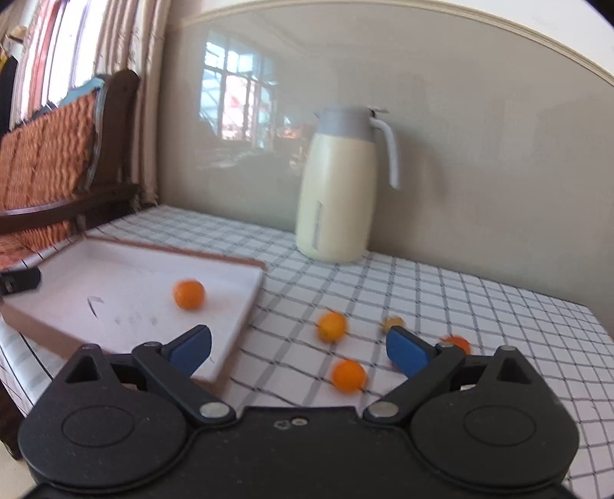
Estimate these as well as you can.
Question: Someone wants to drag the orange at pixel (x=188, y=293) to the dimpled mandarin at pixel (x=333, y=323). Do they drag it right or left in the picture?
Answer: Right

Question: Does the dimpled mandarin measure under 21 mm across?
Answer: No

